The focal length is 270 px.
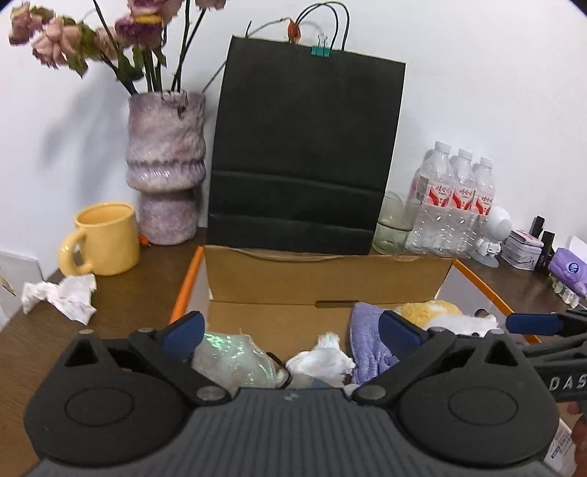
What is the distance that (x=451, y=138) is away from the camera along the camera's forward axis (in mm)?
466

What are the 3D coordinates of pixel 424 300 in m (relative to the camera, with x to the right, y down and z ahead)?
(0.191, 0.078, 0.359)

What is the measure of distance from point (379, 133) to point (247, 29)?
0.298 meters

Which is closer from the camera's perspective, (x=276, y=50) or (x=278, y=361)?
(x=278, y=361)

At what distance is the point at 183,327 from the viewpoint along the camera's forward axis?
114 millimetres

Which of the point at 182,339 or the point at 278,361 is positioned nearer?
the point at 182,339

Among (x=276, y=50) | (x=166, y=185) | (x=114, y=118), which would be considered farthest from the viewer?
(x=114, y=118)

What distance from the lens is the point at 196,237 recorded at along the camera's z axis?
0.457 m

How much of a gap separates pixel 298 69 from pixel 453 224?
42.2 cm

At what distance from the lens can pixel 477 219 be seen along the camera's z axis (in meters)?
0.494

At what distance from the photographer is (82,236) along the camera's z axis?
27.6 cm

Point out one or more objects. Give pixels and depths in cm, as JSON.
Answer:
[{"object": "yellow mug", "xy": [104, 239], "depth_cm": 29.7}, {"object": "lavender cloth", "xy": [367, 348], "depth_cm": 24.0}]

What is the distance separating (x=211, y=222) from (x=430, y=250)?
1.442ft

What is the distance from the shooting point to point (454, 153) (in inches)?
18.93

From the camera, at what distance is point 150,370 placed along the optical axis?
0.070 metres

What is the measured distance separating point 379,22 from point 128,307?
0.606 m

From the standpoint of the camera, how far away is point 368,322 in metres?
0.280

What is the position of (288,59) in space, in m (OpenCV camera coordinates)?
(-0.005, -0.259, 0.316)
